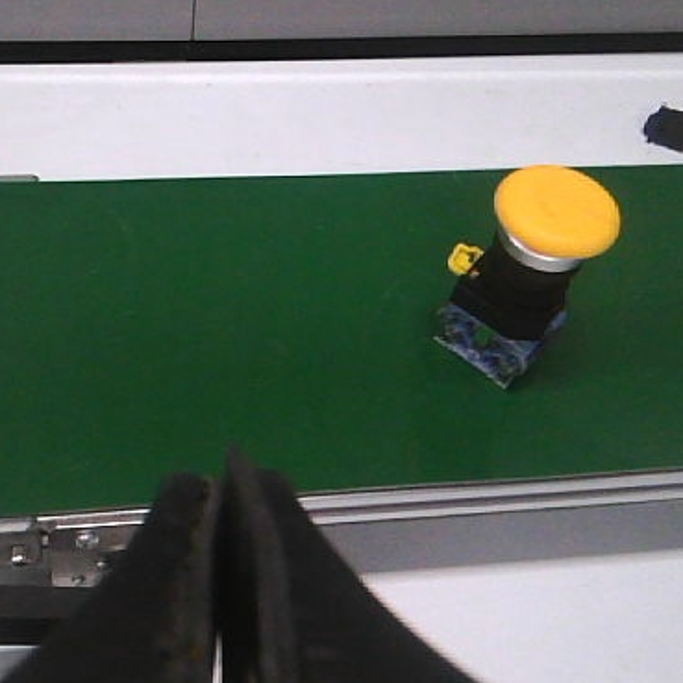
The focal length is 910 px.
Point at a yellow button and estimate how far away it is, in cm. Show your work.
Pixel: (548, 206)
Edges: (496, 211), (619, 211)
Size in pixels = 619 − 496 = 123 px
True size ≈ 3.7 cm
Distance from the camera = focal length × true size ÷ size in pixels = 910 × 3.7 ÷ 123 = 27.4 cm
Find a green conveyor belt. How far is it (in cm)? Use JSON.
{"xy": [39, 347], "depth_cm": 32.6}
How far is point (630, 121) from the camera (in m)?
0.533
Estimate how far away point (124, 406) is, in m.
0.314
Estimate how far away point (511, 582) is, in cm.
35.8
